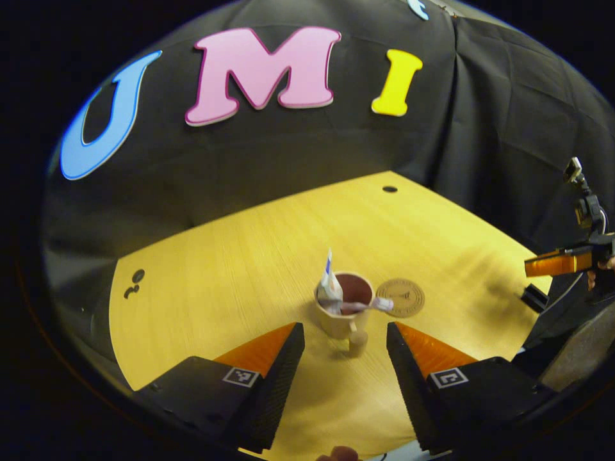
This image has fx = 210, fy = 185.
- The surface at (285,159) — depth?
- 51.7 cm
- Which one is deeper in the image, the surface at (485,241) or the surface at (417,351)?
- the surface at (485,241)
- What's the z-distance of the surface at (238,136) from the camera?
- 41.7 cm
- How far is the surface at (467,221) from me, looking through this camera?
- 48.0 cm
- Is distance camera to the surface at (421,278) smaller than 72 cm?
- yes
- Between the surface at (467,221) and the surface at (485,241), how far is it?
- 10.5 cm
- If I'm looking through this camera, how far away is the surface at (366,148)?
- 58.8 cm
